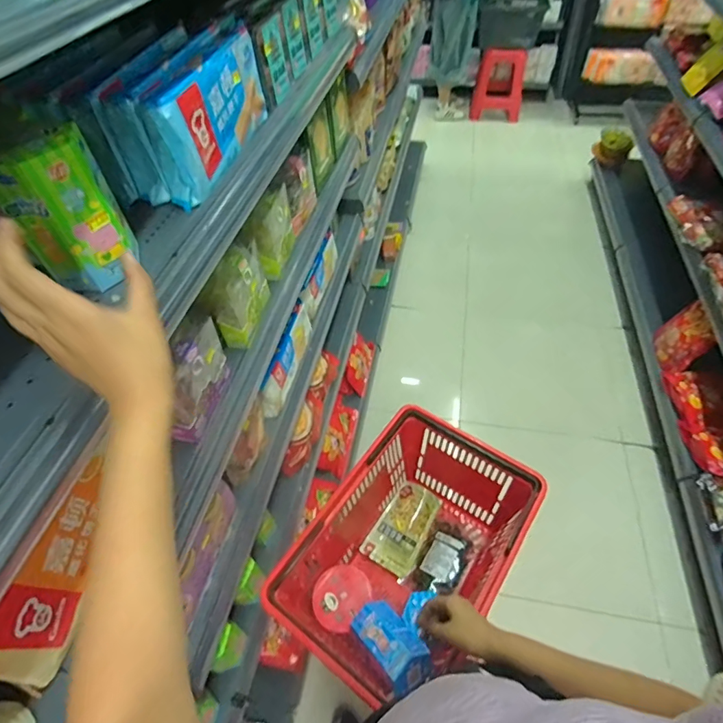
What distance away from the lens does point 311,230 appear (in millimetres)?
922

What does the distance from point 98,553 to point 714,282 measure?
1643 mm

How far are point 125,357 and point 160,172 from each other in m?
0.294

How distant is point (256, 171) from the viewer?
2.131 ft

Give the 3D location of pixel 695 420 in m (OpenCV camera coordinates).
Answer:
(1.023, 0.180, 1.364)

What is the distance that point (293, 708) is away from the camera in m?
1.035

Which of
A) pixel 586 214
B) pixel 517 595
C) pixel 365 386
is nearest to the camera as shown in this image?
pixel 517 595

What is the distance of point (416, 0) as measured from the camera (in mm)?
1870

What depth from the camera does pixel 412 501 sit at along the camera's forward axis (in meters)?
0.996

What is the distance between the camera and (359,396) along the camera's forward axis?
5.047 feet

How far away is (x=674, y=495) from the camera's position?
134.7 centimetres

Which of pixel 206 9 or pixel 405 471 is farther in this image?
pixel 405 471

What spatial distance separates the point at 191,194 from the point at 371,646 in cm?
72.9

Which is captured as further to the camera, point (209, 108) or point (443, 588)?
point (443, 588)

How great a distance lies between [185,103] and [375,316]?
55.42 inches

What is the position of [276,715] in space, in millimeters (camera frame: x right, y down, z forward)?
(-192, 804, 1010)

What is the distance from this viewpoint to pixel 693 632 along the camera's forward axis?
1150mm

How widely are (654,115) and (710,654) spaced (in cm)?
198.5

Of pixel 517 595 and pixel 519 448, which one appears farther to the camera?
pixel 519 448

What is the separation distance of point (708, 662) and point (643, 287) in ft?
3.972

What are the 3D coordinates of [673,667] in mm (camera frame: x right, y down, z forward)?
(812, 796, 1156)

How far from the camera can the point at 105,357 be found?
0.313 m

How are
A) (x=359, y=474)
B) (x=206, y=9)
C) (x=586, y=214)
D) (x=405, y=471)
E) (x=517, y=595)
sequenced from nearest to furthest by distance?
(x=206, y=9) → (x=359, y=474) → (x=405, y=471) → (x=517, y=595) → (x=586, y=214)
